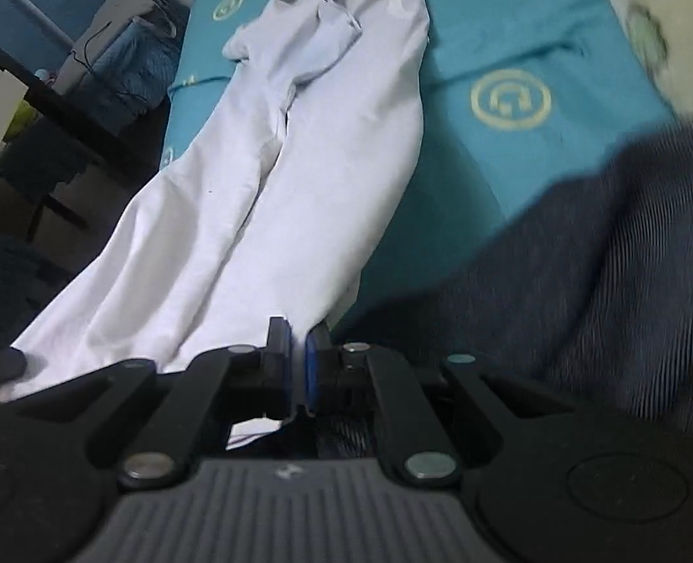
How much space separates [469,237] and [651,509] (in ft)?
1.056

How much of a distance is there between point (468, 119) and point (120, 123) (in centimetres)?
117.4

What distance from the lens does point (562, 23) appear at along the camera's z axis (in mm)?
405

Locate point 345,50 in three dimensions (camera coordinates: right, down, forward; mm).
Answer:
(3, -247, 478)

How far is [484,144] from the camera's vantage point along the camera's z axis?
1.269ft

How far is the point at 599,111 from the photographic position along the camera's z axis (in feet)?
1.164

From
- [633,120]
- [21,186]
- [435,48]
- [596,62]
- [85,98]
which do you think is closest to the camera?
[633,120]

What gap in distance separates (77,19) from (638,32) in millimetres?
1612

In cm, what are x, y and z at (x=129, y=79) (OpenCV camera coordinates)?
(-58.4, -53.9, 112.9)

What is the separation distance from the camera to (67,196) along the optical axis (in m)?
1.659

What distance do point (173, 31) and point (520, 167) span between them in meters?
1.174

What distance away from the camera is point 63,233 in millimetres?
1640

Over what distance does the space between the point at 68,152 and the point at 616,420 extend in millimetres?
1553

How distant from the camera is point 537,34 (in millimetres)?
409

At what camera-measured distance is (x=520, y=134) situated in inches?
14.77

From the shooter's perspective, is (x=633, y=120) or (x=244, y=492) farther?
(x=633, y=120)

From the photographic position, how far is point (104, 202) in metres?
1.557

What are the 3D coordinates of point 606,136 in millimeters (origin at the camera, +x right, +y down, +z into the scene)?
(216, -109, 341)

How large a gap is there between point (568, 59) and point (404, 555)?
0.465 meters

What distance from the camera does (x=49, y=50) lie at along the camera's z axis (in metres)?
1.294

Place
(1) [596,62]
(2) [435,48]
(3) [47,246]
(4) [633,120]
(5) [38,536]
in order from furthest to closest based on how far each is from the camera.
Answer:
(3) [47,246] > (2) [435,48] > (1) [596,62] > (4) [633,120] > (5) [38,536]

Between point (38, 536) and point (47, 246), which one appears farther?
point (47, 246)
